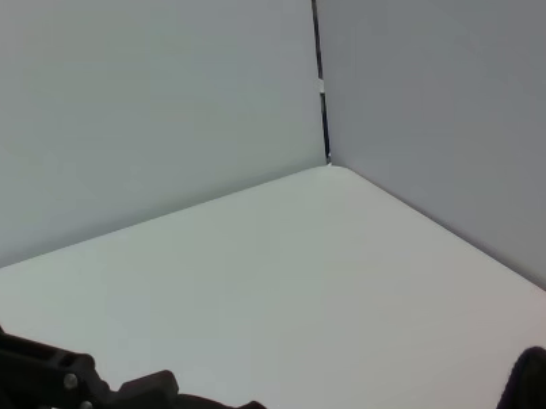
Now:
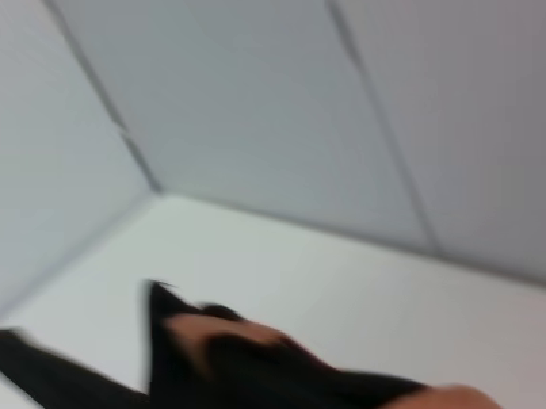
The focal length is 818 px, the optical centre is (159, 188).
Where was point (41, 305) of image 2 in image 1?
[145, 219]
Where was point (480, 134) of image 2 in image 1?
out of view
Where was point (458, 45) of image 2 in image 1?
out of view
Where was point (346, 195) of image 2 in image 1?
out of view
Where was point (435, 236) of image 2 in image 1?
out of view
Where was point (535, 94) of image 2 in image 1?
out of view
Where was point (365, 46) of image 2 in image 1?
out of view
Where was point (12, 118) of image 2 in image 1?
out of view
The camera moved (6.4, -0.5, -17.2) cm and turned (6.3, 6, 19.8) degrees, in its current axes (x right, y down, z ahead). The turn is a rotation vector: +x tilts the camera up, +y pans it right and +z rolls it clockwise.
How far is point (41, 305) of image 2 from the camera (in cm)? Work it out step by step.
Same point in image 1: (145, 219)
Lens distortion: small
With the camera's turn undone = (145, 219) rotated by (-6.3, -6, -19.8) degrees = (87, 326)
Shift in x = 87 − 41 = 46 px
Pixels from centre = 87 − 159 = -72 px
Depth = (focal length × move right − pixels from centre × move ahead) ÷ shift = (818 × 6.4 − (-72) × (-17.2)) ÷ 46 = (5235.2 − 1238.4) ÷ 46 = 3996.8 ÷ 46 = 86.9 cm
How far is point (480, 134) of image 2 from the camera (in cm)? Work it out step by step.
Same point in image 1: out of view, so can't triangulate
Estimated depth ≈ 51.6 cm
